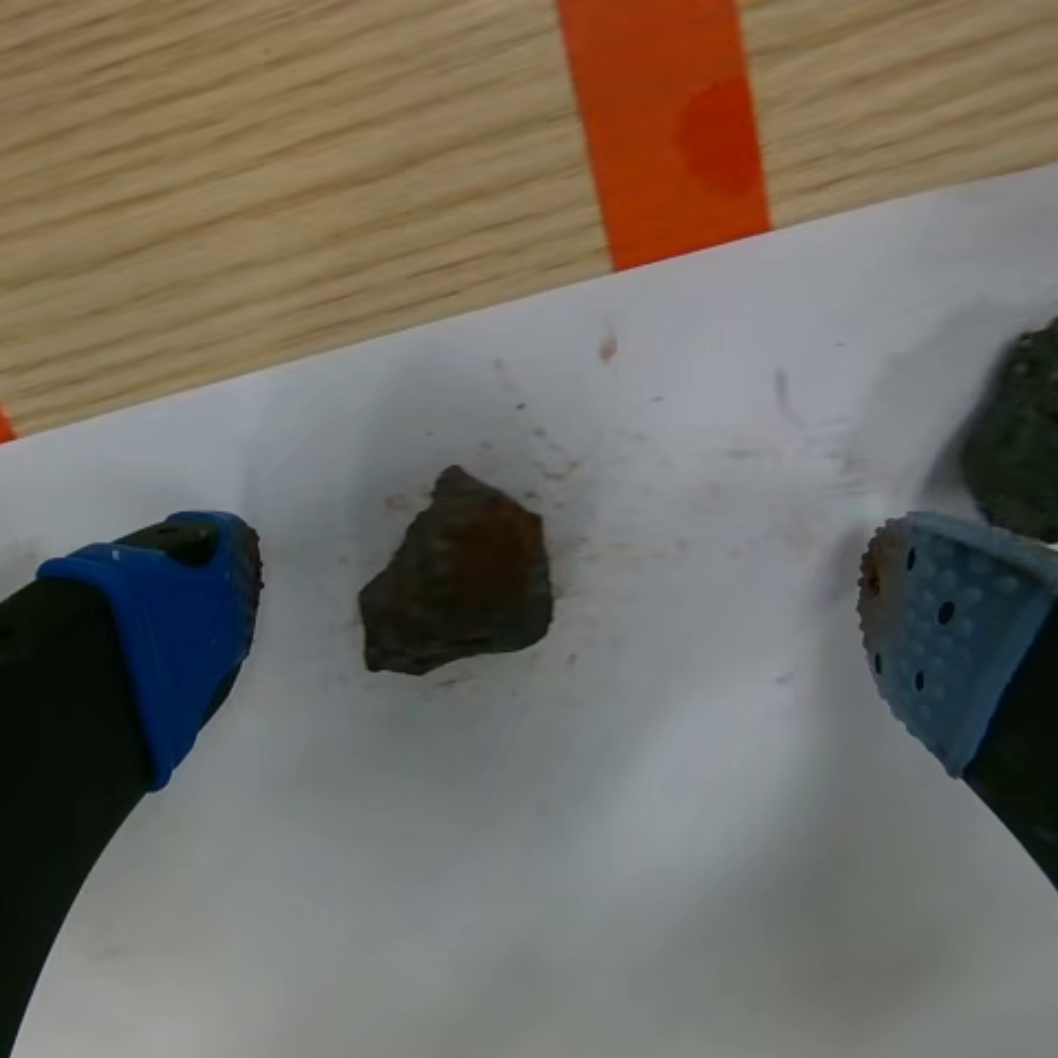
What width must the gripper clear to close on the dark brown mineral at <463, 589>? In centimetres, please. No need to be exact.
2 cm
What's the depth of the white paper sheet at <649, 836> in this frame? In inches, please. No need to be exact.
5 in
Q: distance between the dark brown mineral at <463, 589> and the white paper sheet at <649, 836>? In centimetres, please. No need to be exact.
6 cm
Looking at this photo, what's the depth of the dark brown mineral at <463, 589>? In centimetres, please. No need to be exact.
11 cm
